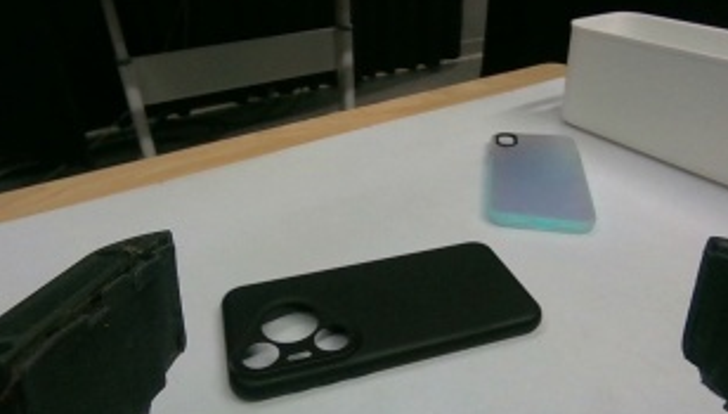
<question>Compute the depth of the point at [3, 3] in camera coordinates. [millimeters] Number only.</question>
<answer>1446</answer>
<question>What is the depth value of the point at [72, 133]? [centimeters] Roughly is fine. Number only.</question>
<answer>159</answer>
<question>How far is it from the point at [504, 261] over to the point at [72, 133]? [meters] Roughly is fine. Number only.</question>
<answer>1.61</answer>
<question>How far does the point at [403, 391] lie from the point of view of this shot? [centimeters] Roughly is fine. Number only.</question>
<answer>24</answer>
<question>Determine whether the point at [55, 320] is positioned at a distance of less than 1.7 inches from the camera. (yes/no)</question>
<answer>No</answer>
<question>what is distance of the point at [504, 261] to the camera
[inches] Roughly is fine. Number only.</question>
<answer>13</answer>
